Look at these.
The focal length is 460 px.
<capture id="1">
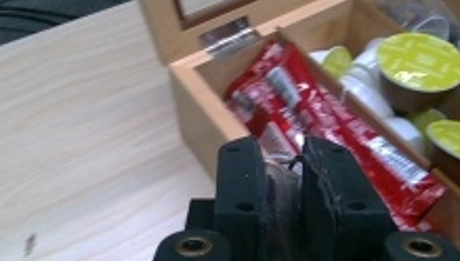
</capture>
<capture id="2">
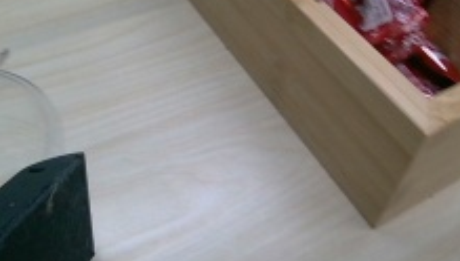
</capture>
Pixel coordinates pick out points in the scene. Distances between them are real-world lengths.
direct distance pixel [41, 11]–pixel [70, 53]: 52mm.
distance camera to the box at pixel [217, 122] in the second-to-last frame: 265mm.
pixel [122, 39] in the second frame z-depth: 302mm.
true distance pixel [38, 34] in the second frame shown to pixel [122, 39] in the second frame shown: 56mm.
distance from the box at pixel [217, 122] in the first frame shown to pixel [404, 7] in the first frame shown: 190mm.
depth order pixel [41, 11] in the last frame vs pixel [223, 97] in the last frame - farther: Pixel [41, 11] in the last frame.
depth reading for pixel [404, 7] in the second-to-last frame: 352mm.
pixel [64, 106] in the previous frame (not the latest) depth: 383mm.
